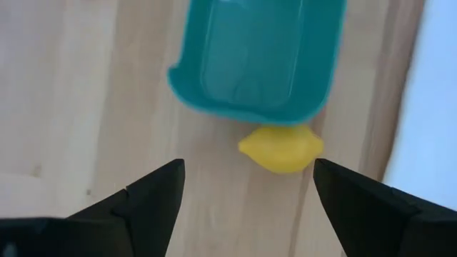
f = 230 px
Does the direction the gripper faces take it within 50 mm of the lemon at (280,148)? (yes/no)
yes
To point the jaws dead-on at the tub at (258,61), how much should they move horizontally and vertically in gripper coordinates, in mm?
right by 13 mm and up by 44 mm
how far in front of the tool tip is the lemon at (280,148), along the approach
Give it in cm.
5.3 cm
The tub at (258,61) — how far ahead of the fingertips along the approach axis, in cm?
11.0 cm
